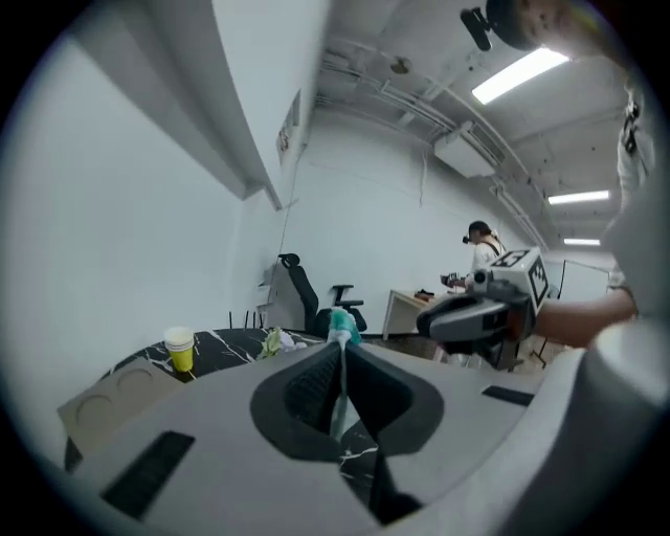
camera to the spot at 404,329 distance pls 2.21 m
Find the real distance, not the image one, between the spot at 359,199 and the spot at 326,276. 1.03 m
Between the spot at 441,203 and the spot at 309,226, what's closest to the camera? the spot at 309,226
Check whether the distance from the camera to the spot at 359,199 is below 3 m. yep
